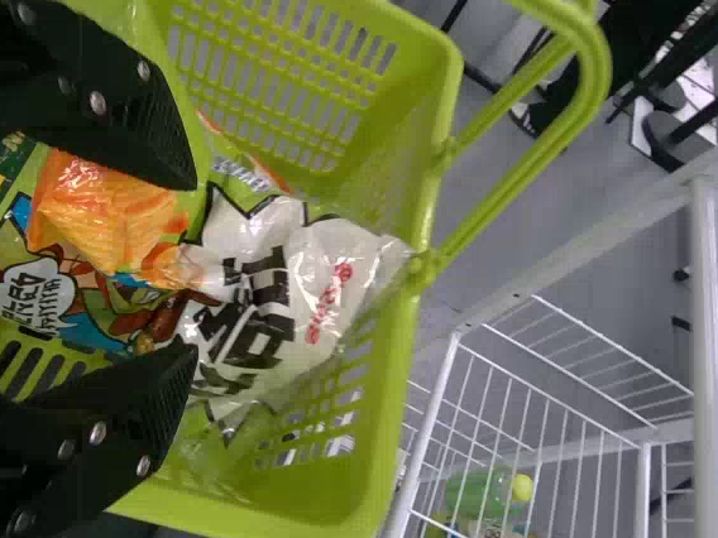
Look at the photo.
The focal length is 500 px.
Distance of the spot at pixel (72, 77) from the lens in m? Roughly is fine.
roughly 0.1 m

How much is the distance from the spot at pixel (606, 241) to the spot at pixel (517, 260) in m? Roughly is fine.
roughly 1.2 m

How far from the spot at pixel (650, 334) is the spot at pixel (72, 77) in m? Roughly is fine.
roughly 1.8 m

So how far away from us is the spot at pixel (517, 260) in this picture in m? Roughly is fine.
roughly 1.5 m

